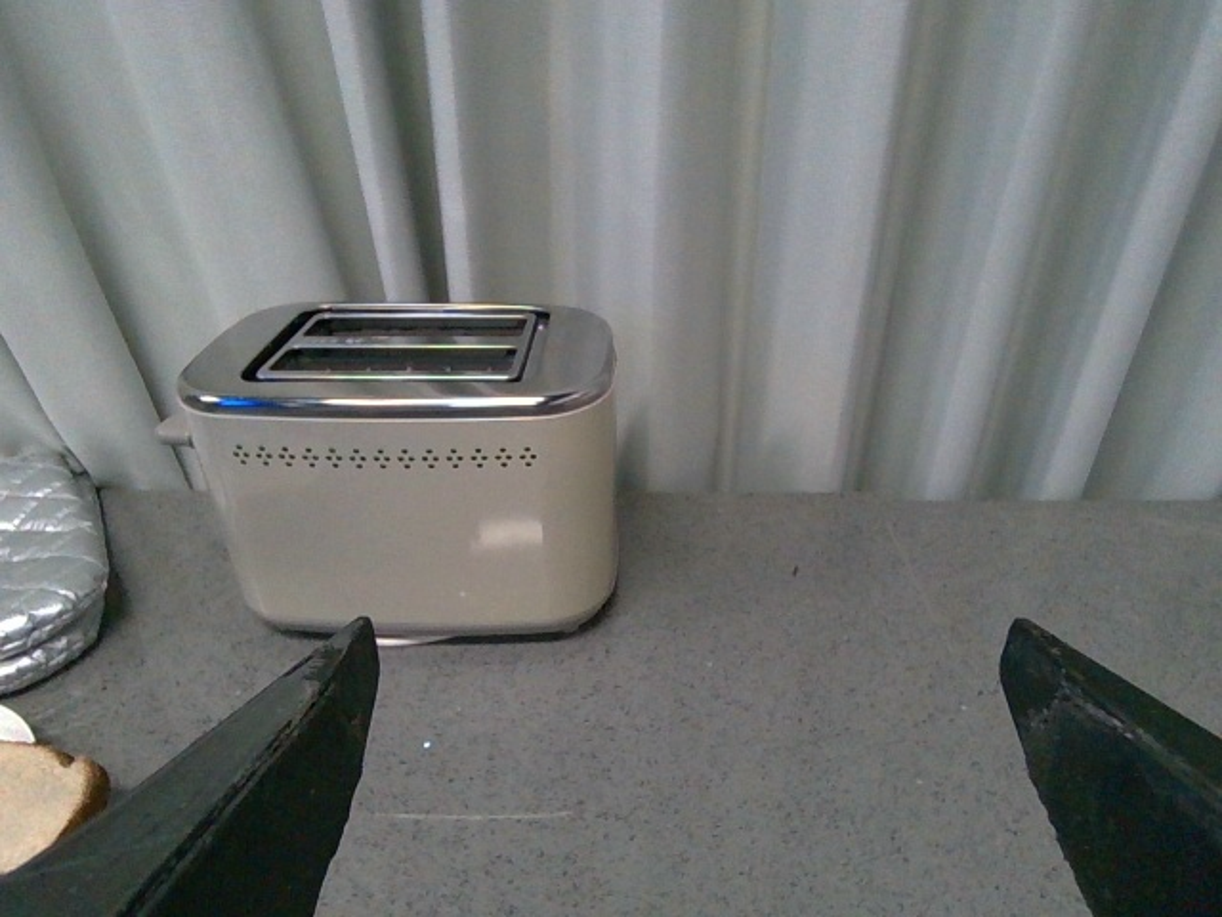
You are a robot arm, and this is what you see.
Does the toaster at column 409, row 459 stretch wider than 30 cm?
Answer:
no
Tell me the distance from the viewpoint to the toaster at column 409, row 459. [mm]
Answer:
Somewhere near 420 mm.
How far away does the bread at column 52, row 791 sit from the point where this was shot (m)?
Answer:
About 0.375 m from the camera.
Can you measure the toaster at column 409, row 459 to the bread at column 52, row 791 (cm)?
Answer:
Close to 24.0 cm.
